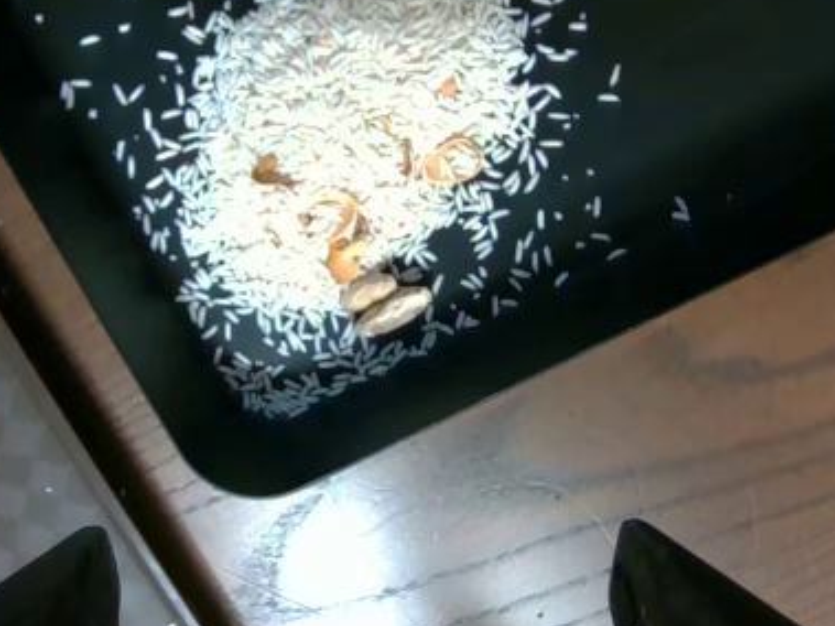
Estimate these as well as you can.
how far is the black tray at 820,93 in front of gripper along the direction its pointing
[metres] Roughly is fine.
That'd be 0.16 metres.
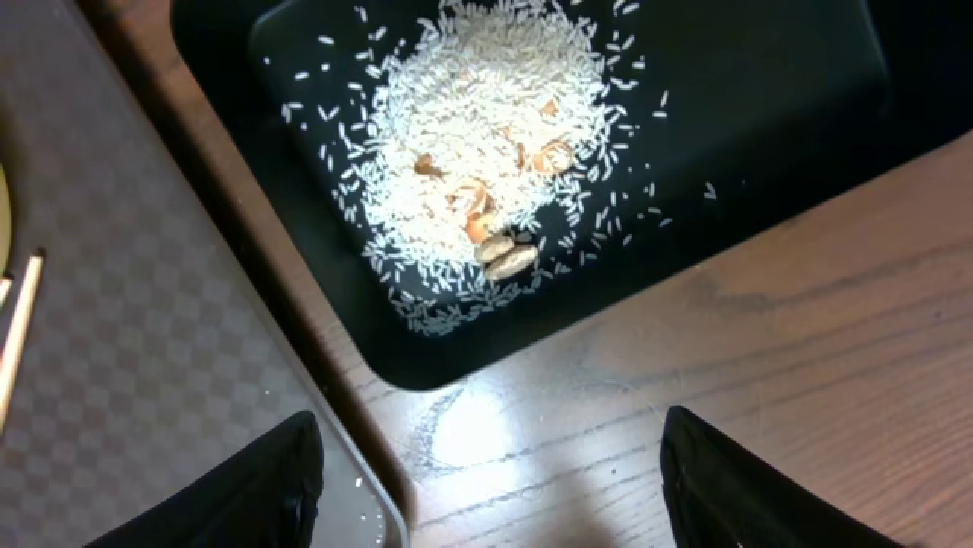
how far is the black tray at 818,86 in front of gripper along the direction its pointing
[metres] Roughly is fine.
That'd be 0.16 metres.
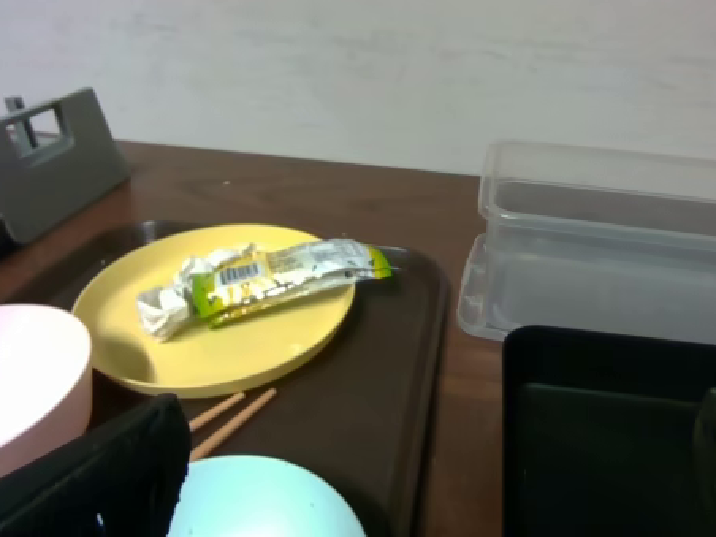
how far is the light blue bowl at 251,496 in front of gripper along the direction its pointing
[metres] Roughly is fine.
That'd be 0.08 metres.
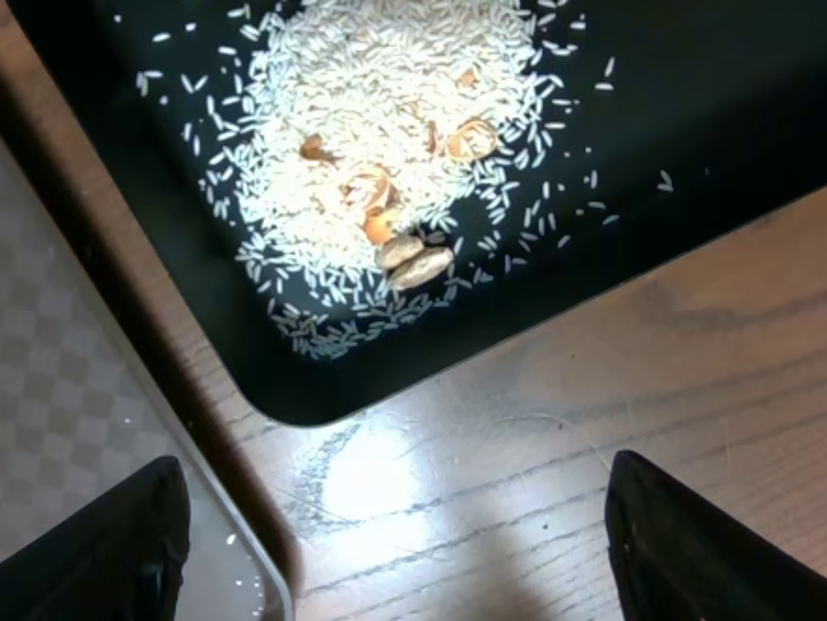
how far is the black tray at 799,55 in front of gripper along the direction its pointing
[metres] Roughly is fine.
That'd be 0.16 metres.
